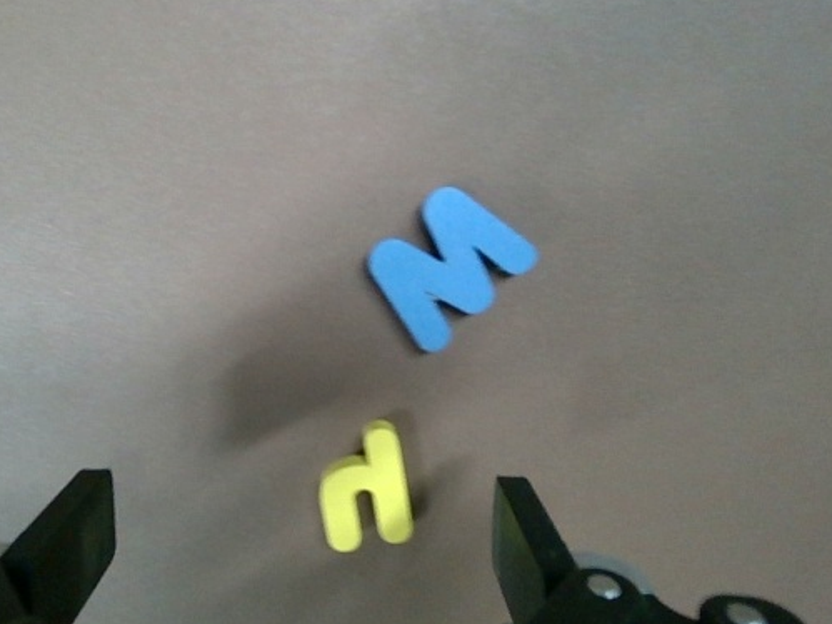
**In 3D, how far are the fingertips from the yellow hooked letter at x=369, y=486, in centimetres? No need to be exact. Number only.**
2

